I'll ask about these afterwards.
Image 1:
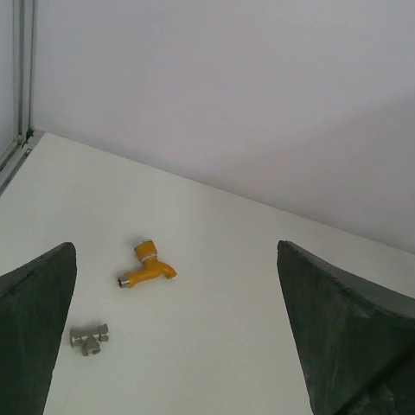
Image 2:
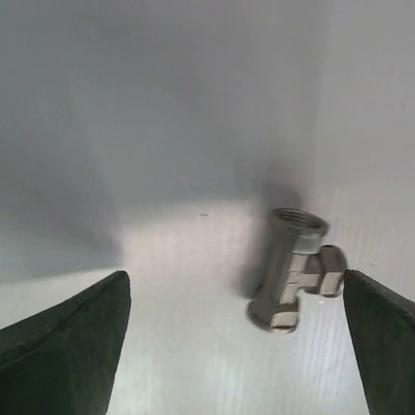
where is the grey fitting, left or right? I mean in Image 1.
left
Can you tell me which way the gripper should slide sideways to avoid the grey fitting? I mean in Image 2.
left
